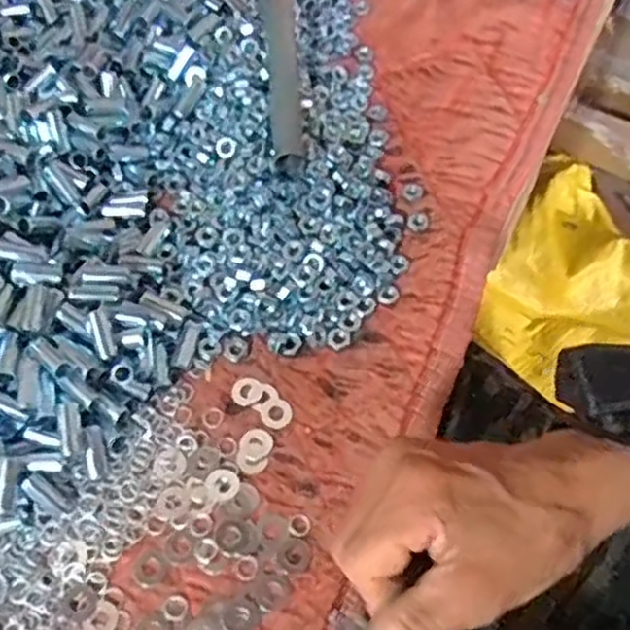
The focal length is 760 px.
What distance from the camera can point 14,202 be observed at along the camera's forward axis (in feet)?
1.783

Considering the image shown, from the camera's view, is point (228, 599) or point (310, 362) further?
point (310, 362)

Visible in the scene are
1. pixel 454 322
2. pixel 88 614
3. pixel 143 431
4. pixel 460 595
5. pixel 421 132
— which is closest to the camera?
pixel 460 595

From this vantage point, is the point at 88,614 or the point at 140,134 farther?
the point at 140,134

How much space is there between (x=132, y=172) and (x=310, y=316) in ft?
0.630

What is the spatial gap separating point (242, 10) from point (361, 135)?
0.540 feet

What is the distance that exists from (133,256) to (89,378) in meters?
0.105

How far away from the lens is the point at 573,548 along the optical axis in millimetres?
324

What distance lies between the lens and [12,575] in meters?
0.452

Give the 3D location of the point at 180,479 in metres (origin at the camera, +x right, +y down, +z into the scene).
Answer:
(-0.088, 0.107, 0.494)

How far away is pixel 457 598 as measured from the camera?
0.317 metres

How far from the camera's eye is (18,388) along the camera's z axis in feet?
1.540

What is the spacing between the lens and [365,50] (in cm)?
67.5

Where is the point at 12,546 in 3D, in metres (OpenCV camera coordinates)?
(-0.185, 0.141, 0.459)

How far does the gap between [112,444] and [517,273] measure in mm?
684

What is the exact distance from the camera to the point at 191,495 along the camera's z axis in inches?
19.20

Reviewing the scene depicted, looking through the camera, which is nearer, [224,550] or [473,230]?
[224,550]

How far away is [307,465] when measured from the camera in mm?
498

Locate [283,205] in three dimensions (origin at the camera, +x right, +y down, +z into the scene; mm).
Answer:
(-24, -82, 570)

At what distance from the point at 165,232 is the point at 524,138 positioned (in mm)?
304

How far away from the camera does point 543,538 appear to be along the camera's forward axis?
0.322 m

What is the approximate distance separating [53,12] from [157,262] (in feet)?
0.930

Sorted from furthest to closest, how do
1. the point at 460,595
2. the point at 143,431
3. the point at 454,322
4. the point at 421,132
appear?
the point at 421,132 → the point at 454,322 → the point at 143,431 → the point at 460,595
